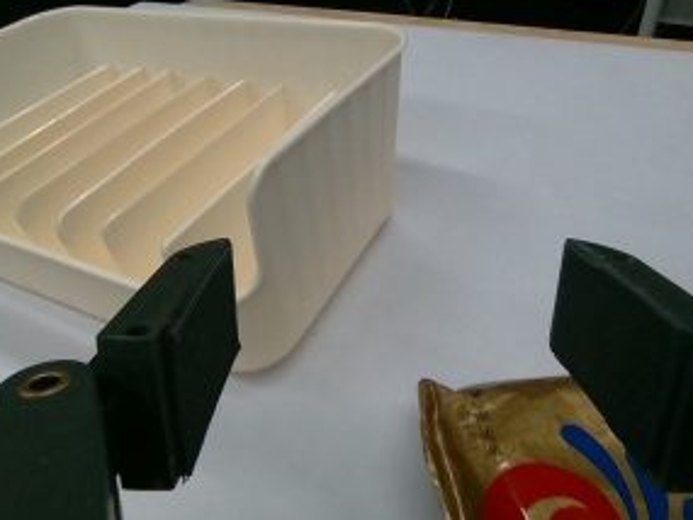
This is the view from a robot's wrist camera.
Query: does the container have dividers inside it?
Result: yes, it has a row of thin dividers inside.
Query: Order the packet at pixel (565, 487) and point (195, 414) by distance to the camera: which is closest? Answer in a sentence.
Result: That would be point (195, 414).
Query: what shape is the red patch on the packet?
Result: it looks round, though part of it is cut off by the photo's edge.
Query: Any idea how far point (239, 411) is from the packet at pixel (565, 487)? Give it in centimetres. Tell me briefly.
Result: Straight line: 11.6cm.
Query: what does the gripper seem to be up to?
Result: it looks like it's moving in to pick up the shiny gold packet.
